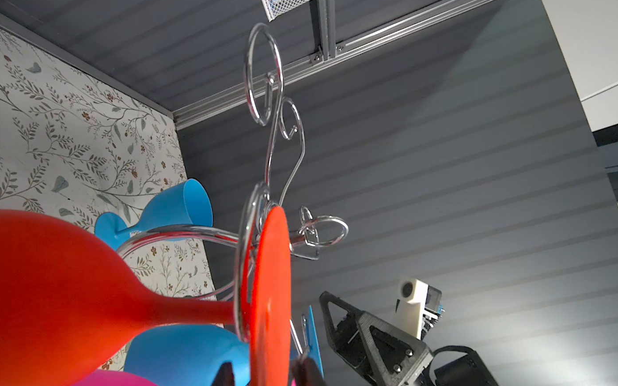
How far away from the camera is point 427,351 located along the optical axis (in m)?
0.341

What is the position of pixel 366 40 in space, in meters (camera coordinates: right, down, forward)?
(0.137, -0.356, 0.794)

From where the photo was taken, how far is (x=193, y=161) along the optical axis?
33.49 inches

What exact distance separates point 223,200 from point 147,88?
33.2 cm

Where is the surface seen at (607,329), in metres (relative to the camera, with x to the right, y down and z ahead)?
(0.630, 0.277, 0.725)

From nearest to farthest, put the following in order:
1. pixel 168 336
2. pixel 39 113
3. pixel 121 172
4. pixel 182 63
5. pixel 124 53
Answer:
pixel 168 336 → pixel 39 113 → pixel 121 172 → pixel 124 53 → pixel 182 63

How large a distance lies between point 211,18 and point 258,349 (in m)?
0.615

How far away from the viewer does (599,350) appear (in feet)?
2.377

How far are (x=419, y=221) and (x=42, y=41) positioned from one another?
82.4 centimetres

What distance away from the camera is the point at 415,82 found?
31.38 inches

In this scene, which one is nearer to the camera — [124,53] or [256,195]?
[256,195]

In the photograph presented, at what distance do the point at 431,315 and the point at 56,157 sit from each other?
56.4 centimetres

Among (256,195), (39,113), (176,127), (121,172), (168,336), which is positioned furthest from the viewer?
(176,127)

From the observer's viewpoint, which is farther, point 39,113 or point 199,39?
point 199,39

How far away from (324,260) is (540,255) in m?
0.479

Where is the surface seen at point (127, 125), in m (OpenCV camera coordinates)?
(-0.376, -0.131, 0.570)

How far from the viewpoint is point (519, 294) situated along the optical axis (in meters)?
0.745

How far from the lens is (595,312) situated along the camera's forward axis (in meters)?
0.729

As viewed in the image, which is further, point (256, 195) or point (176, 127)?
point (176, 127)

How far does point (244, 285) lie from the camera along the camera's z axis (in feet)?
0.279

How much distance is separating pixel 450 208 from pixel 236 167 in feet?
1.821

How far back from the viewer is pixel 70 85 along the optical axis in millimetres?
449

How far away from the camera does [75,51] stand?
498mm
